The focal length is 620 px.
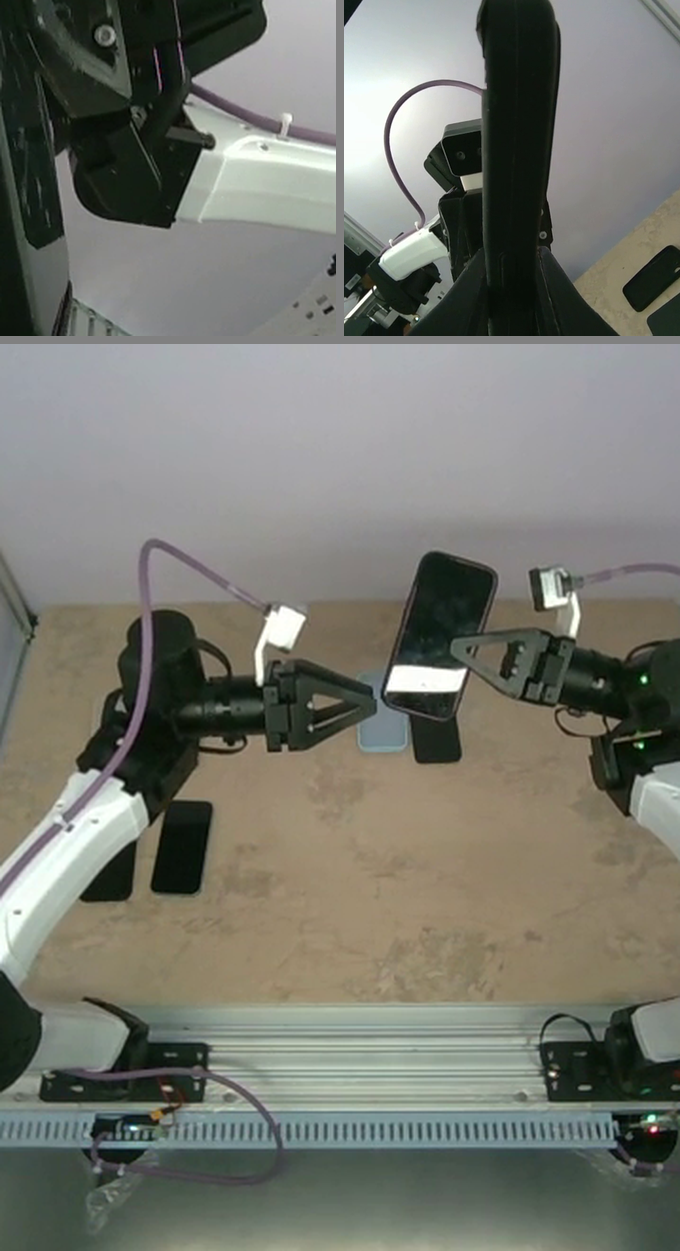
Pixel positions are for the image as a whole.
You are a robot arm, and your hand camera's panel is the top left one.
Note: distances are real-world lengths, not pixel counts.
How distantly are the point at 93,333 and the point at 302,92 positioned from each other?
40.9cm

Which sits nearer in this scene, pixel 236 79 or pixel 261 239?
pixel 236 79

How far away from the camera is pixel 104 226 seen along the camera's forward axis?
0.804 m

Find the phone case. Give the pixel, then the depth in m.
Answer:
[16,297], 0.100 m

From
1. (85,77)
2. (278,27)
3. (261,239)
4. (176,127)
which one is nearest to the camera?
(85,77)

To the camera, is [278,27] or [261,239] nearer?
[278,27]

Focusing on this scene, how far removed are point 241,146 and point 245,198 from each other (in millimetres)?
32

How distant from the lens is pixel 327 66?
2.375 feet

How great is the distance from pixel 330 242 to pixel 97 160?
601 millimetres

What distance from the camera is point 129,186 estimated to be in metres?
0.327

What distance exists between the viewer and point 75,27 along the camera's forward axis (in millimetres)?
194

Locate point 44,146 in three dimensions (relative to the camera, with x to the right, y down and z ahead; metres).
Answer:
(-0.028, -0.005, 0.137)

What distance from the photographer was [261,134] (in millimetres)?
369

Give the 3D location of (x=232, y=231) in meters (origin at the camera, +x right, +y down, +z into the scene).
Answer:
(0.083, 0.084, 0.830)

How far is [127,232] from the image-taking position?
0.812m

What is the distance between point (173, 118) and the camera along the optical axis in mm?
319

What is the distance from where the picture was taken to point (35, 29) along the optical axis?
0.142 metres

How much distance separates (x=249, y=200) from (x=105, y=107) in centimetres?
18.2
